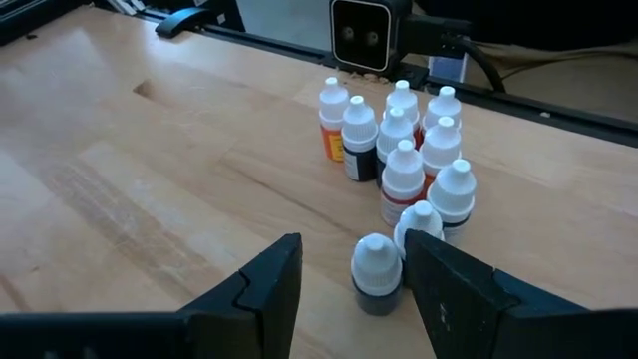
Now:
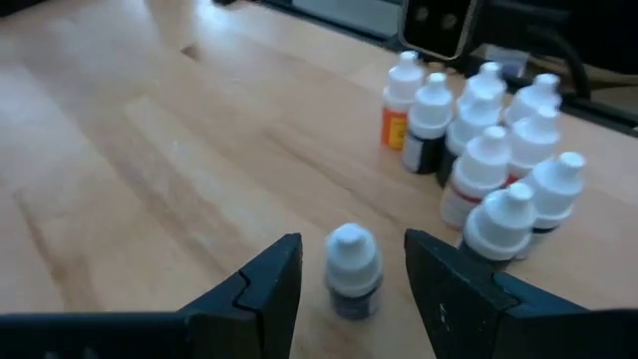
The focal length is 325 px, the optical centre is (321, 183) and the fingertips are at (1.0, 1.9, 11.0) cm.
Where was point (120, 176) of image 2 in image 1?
[87, 222]
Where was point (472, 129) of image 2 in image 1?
[391, 141]
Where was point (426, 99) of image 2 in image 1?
[350, 119]
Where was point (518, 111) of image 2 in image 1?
[430, 119]
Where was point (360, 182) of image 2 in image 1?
[310, 197]
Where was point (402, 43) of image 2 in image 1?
[337, 59]
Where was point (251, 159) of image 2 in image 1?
[211, 188]
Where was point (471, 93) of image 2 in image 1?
[389, 108]
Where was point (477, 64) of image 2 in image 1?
[406, 71]
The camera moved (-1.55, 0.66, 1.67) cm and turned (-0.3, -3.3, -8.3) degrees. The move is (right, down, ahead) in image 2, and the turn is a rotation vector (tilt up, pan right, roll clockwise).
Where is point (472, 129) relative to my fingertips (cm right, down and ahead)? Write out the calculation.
In image 1: (391, 141)
Lens distortion: small
With the camera's turn undone = (391, 141) rotated by (0.3, 3.3, 8.3) degrees = (416, 151)
Shift in x = 416 - 472 = -56 px
Pixels from centre = 416 - 321 = 95 px
Depth = (focal length · move right - pixels from centre · move ahead) / shift = (325 · (-1.55) - 95 · 1.67) / (-56) = (-503.75 - 158.65) / (-56) = -662.4 / (-56) = 11.8 cm
Right of the camera = (x - centre x) · depth / focal length = (472 - 321) · 11.8 / 325 = 5.5 cm
Down from the camera = (y - centre y) · depth / focal length = (129 - 183) · 11.8 / 325 = -2.0 cm
Offset = (right, down, depth) - fingertips = (5.5, -2.0, 11.8) - (1.0, 1.9, 11.0) = (4.5, -3.9, 0.8) cm
Would the fingertips close on that exact spot? no
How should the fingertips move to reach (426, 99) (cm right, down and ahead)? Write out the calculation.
In image 1: (350, 119)
Lens distortion: small
With the camera's turn undone = (350, 119) rotated by (0.3, 3.3, 8.3) degrees = (378, 123)
Shift in x = 378 - 426 = -48 px
Pixels from centre = 378 - 321 = 57 px
Depth = (focal length · move right - pixels from centre · move ahead) / shift = (325 · (-1.55) - 57 · 1.67) / (-48) = (-503.75 - 95.19) / (-48) = -598.94 / (-48) = 12.5 cm
Right of the camera = (x - centre x) · depth / focal length = (426 - 321) · 12.5 / 325 = 4.0 cm
Down from the camera = (y - centre y) · depth / focal length = (99 - 183) · 12.5 / 325 = -3.2 cm
Offset = (right, down, depth) - fingertips = (4.0, -3.2, 12.5) - (1.0, 1.9, 11.0) = (3.0, -5.1, 1.5) cm
Would the fingertips close on that exact spot? no
